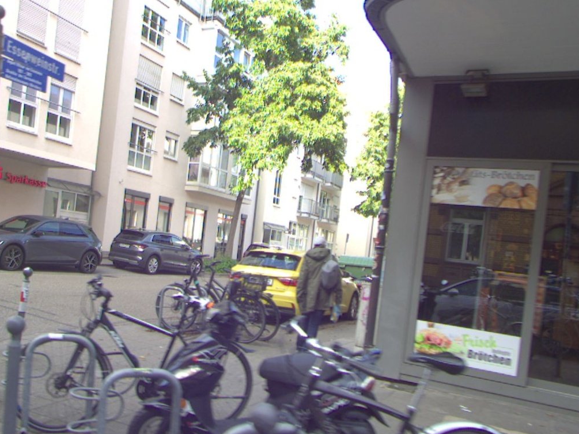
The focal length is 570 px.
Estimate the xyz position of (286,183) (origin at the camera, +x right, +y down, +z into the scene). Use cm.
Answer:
(-28, -221, 3982)

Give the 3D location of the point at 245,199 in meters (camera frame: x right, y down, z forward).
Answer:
(-2.67, -1.00, 33.80)

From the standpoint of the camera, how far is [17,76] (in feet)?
14.1

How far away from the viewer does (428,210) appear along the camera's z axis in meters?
6.73

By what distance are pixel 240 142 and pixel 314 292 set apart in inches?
685

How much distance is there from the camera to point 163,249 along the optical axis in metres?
21.1

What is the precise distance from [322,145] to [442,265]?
1950cm

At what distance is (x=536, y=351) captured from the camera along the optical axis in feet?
20.6

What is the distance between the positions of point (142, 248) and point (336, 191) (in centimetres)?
3082

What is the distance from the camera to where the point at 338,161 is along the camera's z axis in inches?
995

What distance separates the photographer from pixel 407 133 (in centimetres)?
690

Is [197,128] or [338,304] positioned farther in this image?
[197,128]

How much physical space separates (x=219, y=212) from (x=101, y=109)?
512 inches

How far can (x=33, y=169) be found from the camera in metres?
20.7

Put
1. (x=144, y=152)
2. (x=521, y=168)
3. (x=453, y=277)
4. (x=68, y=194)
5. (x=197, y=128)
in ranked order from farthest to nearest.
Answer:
(x=197, y=128) > (x=144, y=152) > (x=68, y=194) > (x=453, y=277) > (x=521, y=168)

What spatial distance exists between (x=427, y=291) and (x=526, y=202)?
4.73 ft

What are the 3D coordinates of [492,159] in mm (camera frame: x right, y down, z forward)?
(2162, -590, 6502)

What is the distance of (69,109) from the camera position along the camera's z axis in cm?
1932

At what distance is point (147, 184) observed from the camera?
86.4ft

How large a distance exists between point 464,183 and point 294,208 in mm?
34871

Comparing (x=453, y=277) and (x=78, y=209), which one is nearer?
(x=453, y=277)

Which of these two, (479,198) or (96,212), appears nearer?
(479,198)

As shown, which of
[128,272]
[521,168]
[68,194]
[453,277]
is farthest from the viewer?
[68,194]
